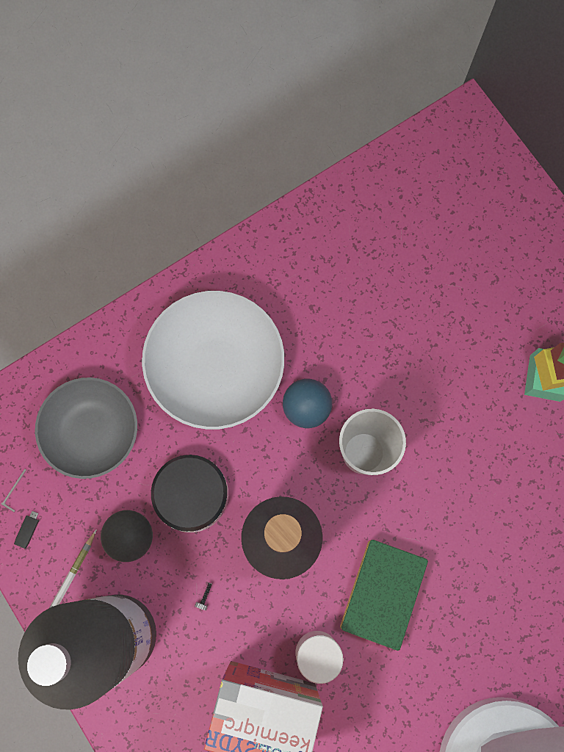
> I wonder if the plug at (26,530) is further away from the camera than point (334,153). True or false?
False
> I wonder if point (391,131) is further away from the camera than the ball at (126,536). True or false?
True
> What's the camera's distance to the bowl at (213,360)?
105.8 cm
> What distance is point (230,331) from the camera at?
106.2 cm
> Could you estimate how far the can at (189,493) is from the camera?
99.4 cm
